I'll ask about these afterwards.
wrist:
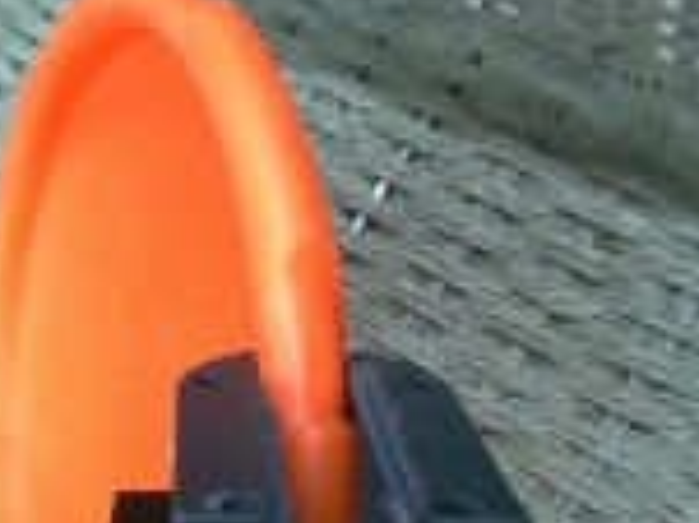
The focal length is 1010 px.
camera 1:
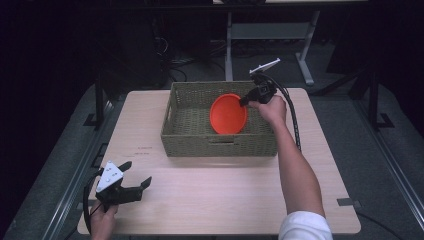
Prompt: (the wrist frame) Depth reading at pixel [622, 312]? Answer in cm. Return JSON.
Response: {"answer_cm": 23.4}

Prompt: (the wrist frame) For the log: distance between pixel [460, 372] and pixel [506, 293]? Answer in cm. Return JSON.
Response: {"answer_cm": 2.1}

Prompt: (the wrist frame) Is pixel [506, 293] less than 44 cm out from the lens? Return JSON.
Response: {"answer": true}

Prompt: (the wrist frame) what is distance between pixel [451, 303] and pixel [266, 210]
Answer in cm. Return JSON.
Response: {"answer_cm": 14.9}

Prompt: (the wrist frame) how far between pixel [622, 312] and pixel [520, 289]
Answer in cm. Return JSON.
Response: {"answer_cm": 2.3}

